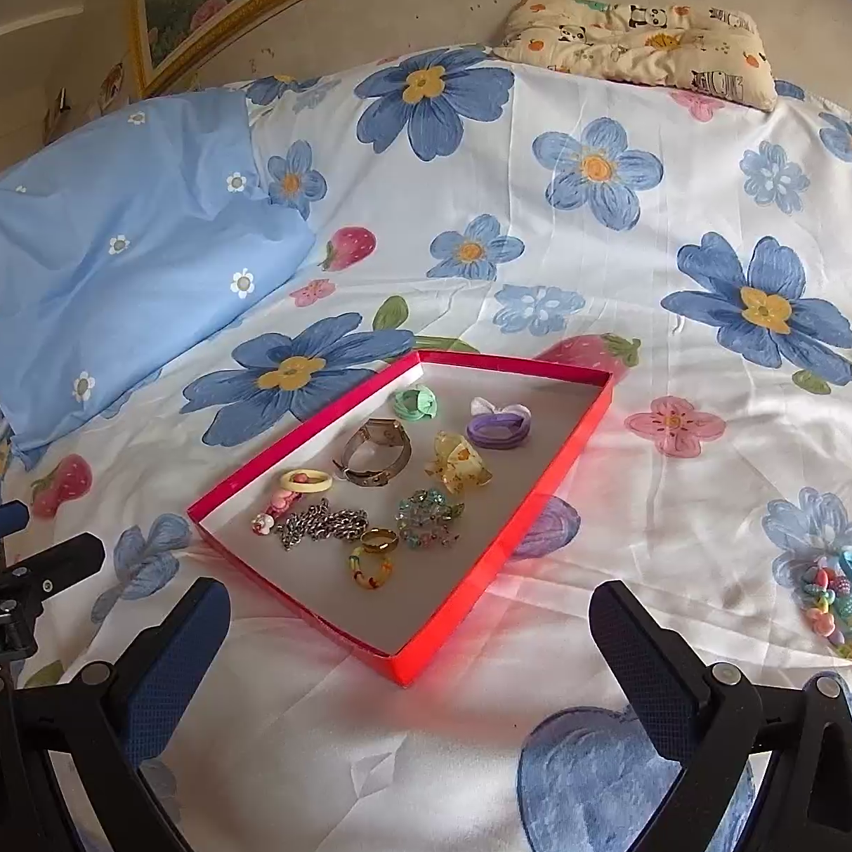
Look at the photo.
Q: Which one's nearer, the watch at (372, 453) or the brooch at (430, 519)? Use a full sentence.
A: Of the two, the watch at (372, 453) and the brooch at (430, 519), the one nearest the camera is the brooch.
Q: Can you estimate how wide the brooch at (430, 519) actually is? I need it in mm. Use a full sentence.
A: Width-wise, the brooch at (430, 519) comes in at 40 mm.
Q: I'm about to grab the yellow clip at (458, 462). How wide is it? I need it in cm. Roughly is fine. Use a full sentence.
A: The yellow clip at (458, 462) measures 3 cm across.
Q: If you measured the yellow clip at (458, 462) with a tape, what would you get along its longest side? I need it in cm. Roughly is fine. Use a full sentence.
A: The object referred to as the yellow clip at (458, 462) is roughly 4 cm long.
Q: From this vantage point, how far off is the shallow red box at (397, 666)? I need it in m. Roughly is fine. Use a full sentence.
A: Measured from the camera, the shallow red box at (397, 666) is 0.16 m away.
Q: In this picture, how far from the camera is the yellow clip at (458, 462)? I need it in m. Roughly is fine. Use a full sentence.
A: The distance between the lens and the yellow clip at (458, 462) is 0.27 m.
